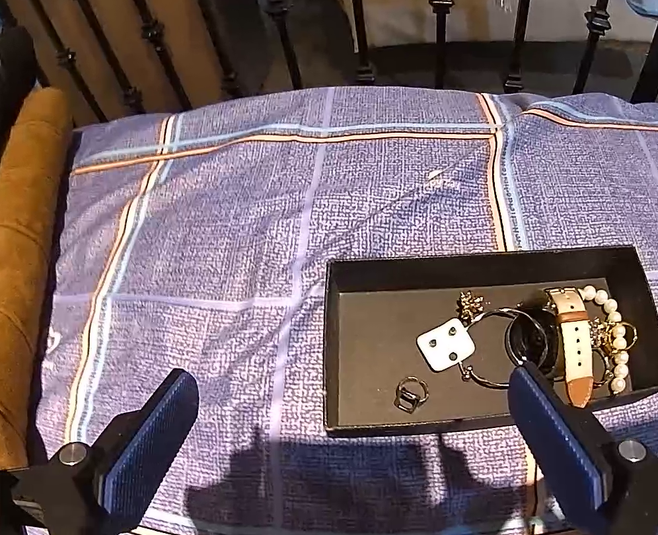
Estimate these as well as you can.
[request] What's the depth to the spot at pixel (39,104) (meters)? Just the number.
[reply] 0.340
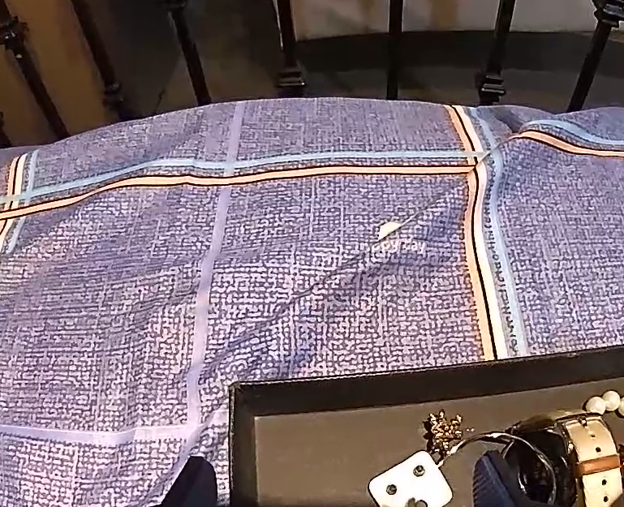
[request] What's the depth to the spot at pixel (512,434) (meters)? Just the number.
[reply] 0.194
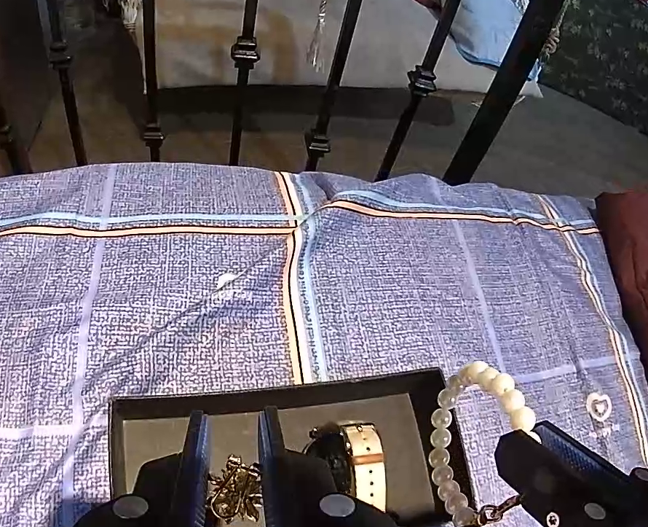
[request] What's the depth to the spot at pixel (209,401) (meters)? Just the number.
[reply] 0.228
